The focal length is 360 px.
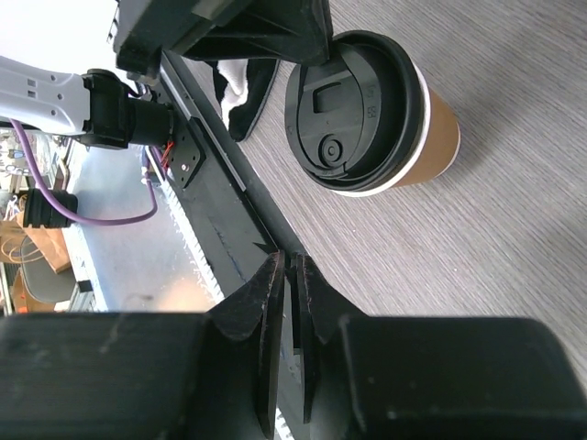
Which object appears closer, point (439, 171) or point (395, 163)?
point (395, 163)

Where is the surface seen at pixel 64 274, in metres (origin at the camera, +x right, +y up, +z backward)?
(-0.847, -0.202, -1.309)

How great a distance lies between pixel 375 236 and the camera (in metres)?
0.313

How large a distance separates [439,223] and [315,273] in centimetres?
18.9

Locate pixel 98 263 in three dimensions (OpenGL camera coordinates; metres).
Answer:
(-0.417, -0.093, -0.757)

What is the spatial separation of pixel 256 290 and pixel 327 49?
0.443 ft

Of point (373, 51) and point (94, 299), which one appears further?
point (94, 299)

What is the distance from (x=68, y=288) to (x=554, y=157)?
1.479 meters

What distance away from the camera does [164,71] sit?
0.548m

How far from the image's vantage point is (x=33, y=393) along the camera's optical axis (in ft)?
0.099

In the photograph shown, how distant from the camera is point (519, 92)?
236 mm

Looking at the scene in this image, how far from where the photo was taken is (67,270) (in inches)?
52.06

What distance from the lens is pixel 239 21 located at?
0.139m

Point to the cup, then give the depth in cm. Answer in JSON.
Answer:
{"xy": [371, 110], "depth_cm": 17.7}

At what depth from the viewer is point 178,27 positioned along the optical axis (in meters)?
0.106

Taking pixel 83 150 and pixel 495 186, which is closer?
pixel 495 186

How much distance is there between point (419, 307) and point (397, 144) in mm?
159

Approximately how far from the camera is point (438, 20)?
0.886 ft
